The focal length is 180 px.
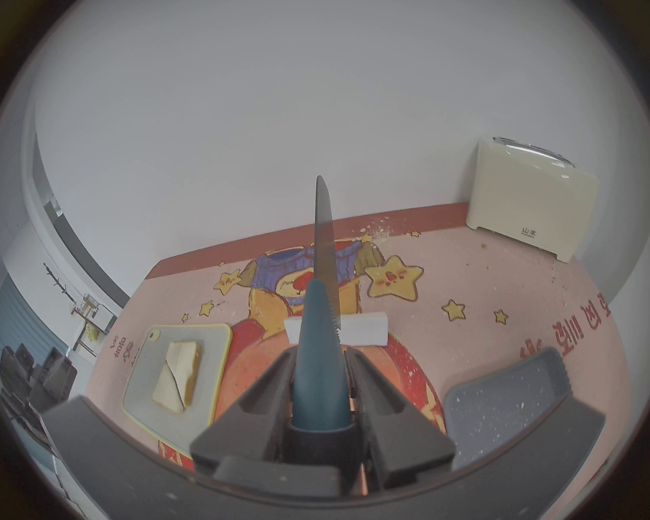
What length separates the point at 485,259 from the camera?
21.8 centimetres

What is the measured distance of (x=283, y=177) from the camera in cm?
34.4

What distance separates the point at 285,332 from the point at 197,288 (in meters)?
0.265

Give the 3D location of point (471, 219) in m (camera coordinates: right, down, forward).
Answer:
(0.277, -0.077, 0.269)

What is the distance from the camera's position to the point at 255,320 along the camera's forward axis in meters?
0.246

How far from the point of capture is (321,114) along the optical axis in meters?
0.259

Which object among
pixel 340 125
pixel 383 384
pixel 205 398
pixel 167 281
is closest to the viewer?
pixel 383 384

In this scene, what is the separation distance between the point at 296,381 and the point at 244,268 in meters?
0.325

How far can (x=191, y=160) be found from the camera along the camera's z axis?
316 mm

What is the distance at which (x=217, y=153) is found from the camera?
0.309 m

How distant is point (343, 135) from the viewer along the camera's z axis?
282mm

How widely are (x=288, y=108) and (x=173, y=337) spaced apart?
0.471m

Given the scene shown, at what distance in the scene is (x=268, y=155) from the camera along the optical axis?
1.028ft

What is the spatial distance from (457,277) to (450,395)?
0.521ft

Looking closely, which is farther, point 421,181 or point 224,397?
point 421,181

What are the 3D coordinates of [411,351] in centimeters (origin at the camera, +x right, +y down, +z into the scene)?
(9.4, 9.9, 16.6)

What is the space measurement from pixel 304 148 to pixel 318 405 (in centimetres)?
36.8

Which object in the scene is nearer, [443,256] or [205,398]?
[205,398]

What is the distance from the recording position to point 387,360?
167 mm

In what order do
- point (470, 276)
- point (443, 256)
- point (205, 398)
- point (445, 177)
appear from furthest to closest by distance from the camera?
point (445, 177) → point (443, 256) → point (470, 276) → point (205, 398)

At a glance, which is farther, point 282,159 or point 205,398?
point 282,159

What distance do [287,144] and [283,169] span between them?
0.051 metres

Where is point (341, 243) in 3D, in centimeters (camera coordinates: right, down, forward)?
(3.2, -3.1, 33.1)
